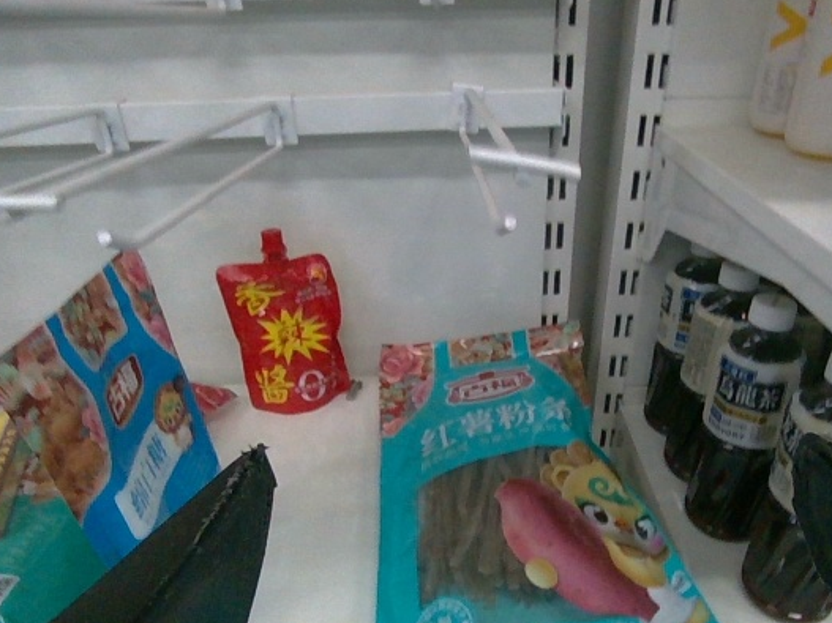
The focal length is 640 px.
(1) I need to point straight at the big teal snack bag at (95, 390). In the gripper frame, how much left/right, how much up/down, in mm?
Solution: left: 192, then down: 111
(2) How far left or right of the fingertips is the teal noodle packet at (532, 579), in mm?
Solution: right: 29
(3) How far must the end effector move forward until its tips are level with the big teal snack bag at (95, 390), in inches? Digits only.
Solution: 7.0
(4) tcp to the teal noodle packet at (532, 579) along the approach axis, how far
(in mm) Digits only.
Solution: 173
